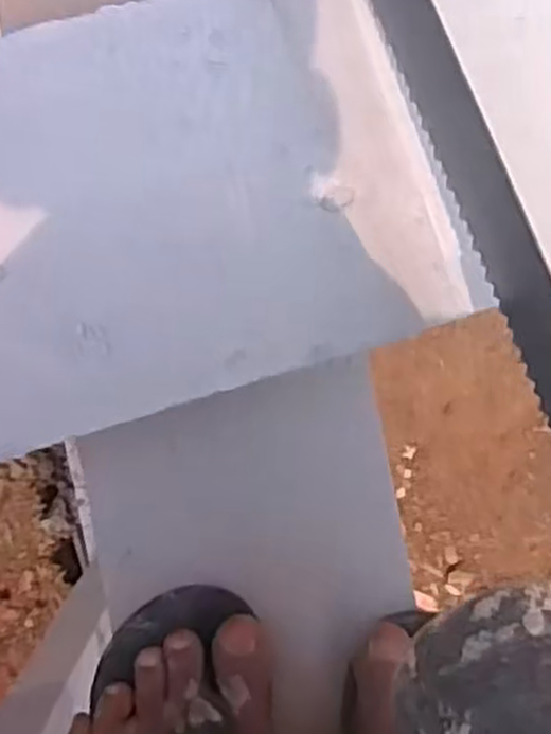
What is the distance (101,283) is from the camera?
1.335 ft

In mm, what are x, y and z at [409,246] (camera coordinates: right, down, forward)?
(68, -63, 419)

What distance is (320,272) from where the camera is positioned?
1.372 ft

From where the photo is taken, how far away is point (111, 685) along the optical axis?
501 millimetres

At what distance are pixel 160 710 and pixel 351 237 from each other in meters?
0.277

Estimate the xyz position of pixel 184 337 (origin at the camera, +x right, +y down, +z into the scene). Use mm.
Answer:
(-44, -17, 415)

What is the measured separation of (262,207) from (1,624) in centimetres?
189.1

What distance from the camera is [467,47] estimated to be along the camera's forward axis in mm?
408

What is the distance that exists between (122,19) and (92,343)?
0.525ft

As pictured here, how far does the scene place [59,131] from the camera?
0.398m

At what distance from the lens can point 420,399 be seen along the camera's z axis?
2132 millimetres

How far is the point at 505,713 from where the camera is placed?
18.7cm

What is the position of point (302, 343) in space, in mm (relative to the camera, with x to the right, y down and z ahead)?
(14, -14, 420)

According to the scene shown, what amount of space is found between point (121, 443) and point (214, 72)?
0.716 ft

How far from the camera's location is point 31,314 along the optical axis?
0.407 metres

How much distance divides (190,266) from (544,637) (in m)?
0.265

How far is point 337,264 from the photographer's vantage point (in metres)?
0.418

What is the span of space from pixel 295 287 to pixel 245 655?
0.696 feet
